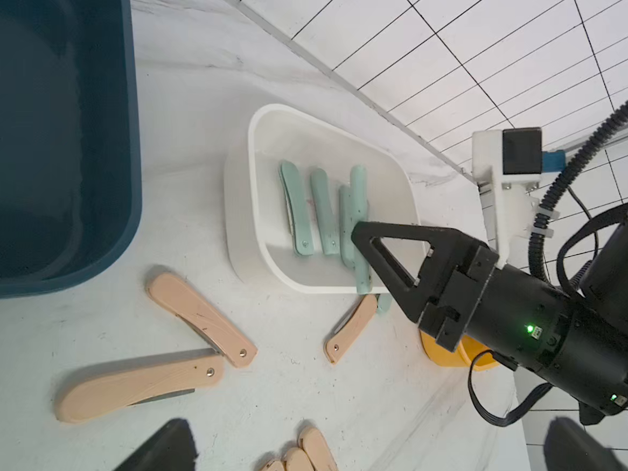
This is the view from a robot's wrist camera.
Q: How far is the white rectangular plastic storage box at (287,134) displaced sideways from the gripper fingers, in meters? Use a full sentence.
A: The left-right offset of the white rectangular plastic storage box at (287,134) with respect to the end effector is 0.073 m left.
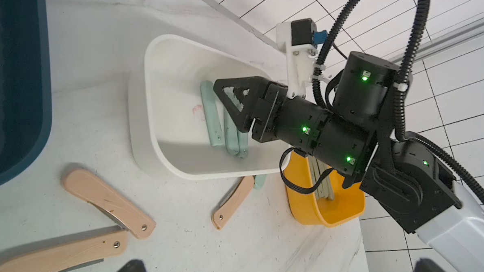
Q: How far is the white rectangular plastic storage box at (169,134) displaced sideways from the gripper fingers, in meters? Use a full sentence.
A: The left-right offset of the white rectangular plastic storage box at (169,134) with respect to the end effector is 0.134 m left.
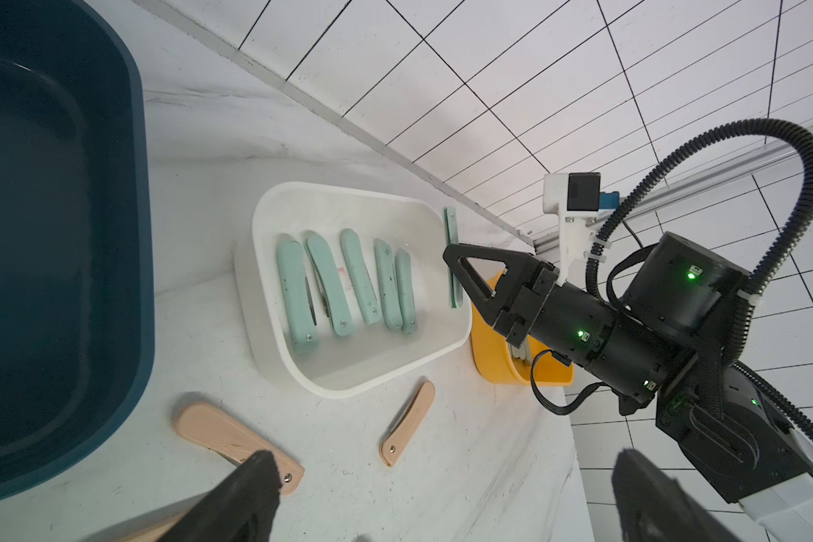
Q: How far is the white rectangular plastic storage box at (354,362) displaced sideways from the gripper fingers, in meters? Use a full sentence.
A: The left-right offset of the white rectangular plastic storage box at (354,362) with respect to the end effector is 0.082 m left.
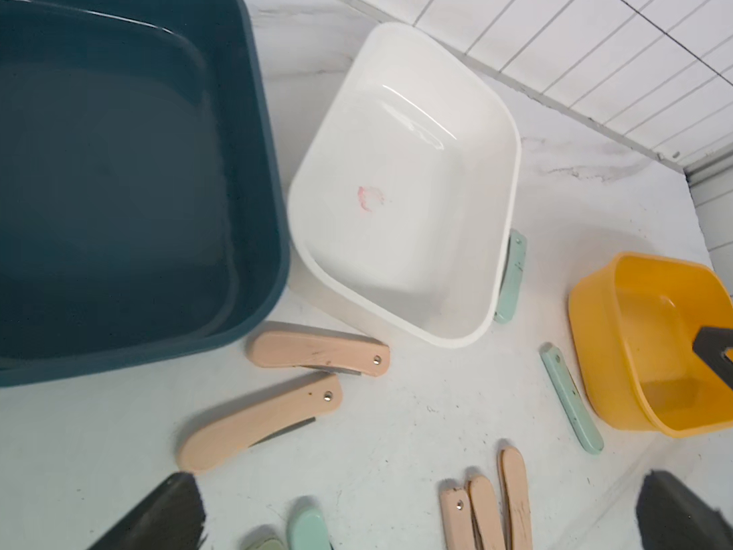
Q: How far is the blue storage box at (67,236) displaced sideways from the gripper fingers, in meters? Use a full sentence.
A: The left-right offset of the blue storage box at (67,236) with respect to the end effector is 0.191 m left.
